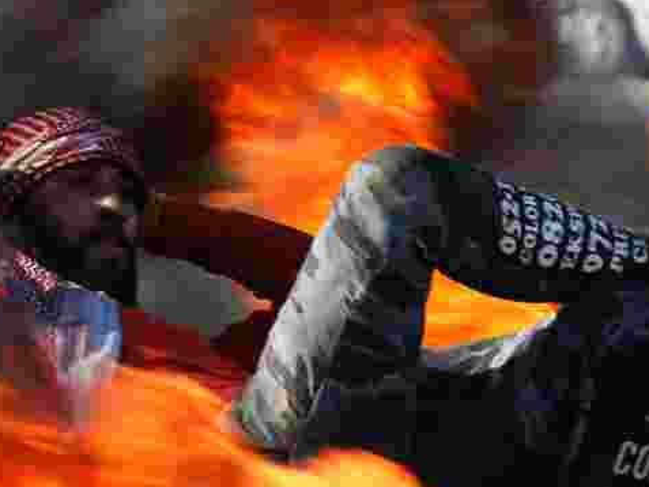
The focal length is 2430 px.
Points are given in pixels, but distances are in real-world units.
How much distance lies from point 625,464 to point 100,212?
1.04m

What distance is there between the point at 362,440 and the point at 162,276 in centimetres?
204

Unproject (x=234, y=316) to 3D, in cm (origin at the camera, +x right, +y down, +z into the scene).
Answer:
(-21, 17, 575)

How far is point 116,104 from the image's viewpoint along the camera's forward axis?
17.7 ft

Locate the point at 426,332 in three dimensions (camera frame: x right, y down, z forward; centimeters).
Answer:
(22, 20, 533)

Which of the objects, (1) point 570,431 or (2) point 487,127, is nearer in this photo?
(1) point 570,431

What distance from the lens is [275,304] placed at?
14.8ft

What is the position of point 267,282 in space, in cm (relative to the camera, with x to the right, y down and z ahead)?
(-11, 7, 449)

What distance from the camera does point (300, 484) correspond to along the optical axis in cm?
350

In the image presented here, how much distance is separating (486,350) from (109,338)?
0.67 metres

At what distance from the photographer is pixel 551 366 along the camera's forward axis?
393 centimetres

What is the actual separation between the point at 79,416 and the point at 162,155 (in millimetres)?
1811

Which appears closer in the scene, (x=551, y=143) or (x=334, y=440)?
(x=334, y=440)

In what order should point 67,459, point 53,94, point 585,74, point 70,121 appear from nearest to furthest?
point 67,459, point 70,121, point 53,94, point 585,74

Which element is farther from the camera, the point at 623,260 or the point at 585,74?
the point at 585,74

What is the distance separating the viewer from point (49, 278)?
4.07m

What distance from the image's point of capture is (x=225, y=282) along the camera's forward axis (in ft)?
17.6

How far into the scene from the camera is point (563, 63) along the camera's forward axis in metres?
6.17

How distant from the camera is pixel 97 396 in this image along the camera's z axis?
381 cm

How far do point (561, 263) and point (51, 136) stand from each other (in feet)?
3.34

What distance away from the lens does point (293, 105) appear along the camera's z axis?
5.55 m

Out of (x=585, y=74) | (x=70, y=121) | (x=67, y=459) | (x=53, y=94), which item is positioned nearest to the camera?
(x=67, y=459)

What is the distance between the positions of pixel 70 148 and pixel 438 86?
164 cm
